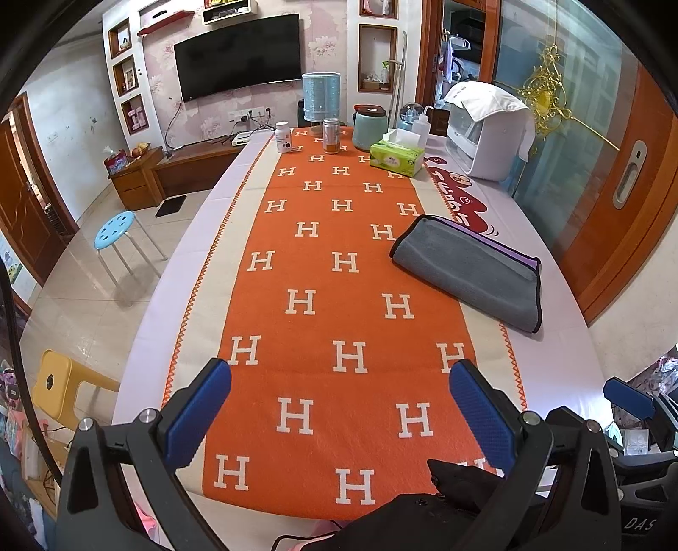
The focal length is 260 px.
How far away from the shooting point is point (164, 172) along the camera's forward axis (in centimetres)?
183.3

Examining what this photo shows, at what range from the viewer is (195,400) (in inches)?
3.00

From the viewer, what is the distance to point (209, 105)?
1.714m

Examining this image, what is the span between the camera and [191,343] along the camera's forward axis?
1.144 ft

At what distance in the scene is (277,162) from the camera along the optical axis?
0.711m

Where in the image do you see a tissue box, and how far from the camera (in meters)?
(396, 158), 0.626 meters

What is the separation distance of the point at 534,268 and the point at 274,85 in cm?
226.5

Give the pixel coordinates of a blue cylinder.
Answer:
(320, 97)

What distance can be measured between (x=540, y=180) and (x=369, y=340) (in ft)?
2.413

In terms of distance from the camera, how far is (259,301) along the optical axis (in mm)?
398

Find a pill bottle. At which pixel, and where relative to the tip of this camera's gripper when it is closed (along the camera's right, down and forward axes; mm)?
(283,137), offset (-170, -507, 582)

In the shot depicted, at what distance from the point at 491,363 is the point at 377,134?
0.697 meters

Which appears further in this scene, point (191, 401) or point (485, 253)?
point (485, 253)

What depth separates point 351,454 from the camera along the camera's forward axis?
261 mm

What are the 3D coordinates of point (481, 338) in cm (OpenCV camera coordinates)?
(22.1, 7.9, 35.4)

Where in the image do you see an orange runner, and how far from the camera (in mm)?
(339,305), 394 mm

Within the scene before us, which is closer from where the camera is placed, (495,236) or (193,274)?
(193,274)

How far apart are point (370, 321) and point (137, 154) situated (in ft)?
8.634

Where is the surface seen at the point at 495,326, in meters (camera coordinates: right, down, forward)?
(0.257, 0.064, 0.365)

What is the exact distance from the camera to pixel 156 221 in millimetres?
1807

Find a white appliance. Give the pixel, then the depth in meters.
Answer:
(487, 131), 0.533 meters

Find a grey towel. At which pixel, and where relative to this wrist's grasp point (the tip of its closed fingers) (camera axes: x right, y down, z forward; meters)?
[470,267], offset (0.241, -0.070, 0.298)

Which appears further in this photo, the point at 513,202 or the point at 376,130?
the point at 376,130
